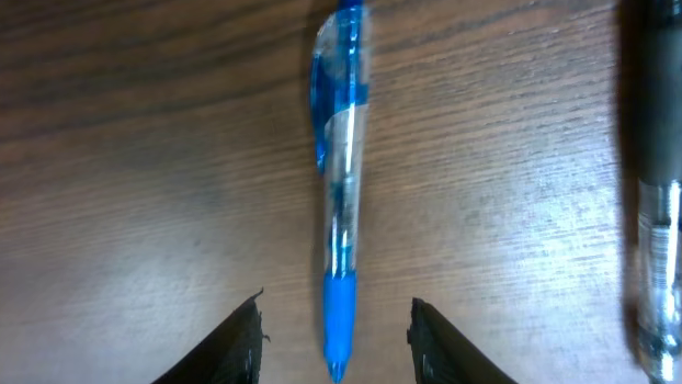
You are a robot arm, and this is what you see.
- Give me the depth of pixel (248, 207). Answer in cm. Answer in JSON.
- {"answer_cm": 12.5}
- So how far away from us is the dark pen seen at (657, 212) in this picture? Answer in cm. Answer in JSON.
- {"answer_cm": 10.2}
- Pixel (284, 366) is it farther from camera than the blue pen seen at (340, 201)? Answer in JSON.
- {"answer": true}
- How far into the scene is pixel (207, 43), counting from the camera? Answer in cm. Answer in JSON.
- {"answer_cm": 10.3}
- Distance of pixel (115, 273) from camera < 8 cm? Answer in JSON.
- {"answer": false}
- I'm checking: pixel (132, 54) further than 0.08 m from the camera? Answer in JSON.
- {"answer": true}
